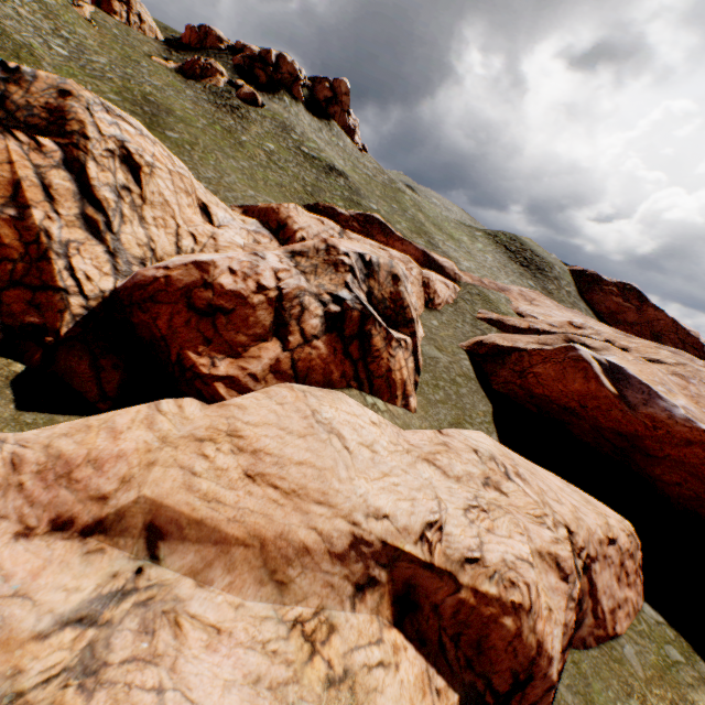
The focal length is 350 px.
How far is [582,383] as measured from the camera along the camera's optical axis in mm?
21891

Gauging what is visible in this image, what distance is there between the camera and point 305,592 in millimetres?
9062

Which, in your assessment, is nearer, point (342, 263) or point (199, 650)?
point (199, 650)

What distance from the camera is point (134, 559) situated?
8.49m

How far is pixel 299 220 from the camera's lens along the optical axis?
26.2 m

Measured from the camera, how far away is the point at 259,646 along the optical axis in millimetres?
7609

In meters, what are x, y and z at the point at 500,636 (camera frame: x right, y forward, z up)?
(3.79, 9.01, -7.25)

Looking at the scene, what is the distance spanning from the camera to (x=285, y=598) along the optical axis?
891 cm

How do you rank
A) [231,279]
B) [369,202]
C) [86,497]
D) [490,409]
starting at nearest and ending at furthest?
[86,497] → [231,279] → [490,409] → [369,202]

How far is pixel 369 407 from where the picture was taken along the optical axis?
16.4 m

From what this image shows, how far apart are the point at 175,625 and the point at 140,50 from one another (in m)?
63.5

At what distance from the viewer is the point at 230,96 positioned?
4688 cm

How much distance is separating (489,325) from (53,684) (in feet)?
110

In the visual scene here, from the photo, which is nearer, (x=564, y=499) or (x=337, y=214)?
(x=564, y=499)

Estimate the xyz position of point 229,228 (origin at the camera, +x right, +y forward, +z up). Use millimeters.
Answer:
(-7584, 21766, 7652)

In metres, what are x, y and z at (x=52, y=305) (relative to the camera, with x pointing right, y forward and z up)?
(-10.49, 12.32, 1.64)

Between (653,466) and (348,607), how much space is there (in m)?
22.9

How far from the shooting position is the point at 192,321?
13297 millimetres

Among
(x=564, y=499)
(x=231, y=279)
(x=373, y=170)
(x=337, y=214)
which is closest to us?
(x=231, y=279)

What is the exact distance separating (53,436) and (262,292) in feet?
27.4

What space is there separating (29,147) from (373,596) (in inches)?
766

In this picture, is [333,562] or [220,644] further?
[333,562]

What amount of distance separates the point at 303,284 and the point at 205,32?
65.5 metres
